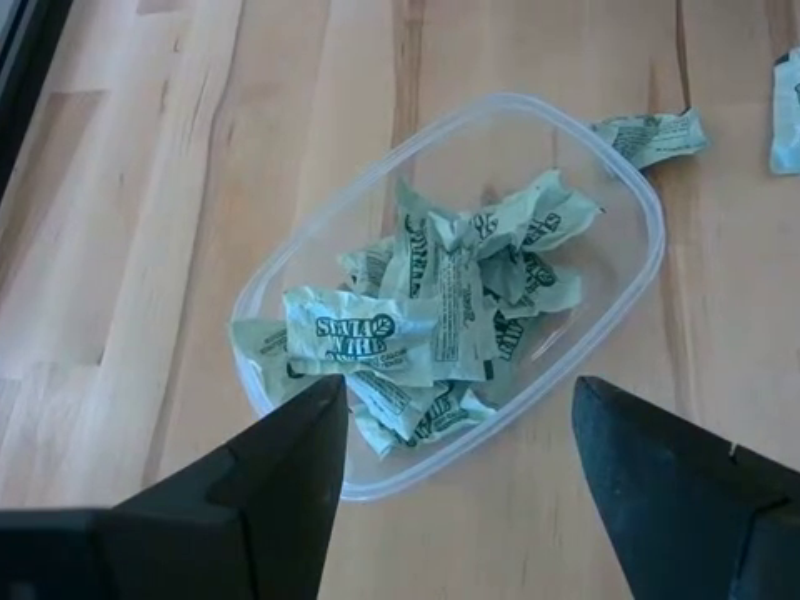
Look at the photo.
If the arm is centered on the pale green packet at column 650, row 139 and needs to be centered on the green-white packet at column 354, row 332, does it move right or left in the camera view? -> left
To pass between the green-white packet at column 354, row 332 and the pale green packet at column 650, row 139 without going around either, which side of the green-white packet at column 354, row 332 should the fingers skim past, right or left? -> right
